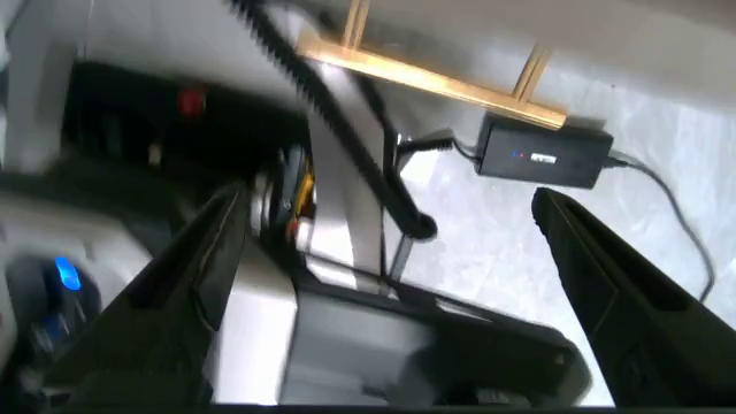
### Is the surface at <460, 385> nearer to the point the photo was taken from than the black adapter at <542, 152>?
yes

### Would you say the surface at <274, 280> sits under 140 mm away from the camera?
no

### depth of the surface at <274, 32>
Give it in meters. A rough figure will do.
approximately 0.37 m

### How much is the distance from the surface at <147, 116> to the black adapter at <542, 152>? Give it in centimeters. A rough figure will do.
approximately 63 cm

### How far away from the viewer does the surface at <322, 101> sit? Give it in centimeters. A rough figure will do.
approximately 40 cm

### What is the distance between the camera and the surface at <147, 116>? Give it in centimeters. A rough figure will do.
approximately 46 cm

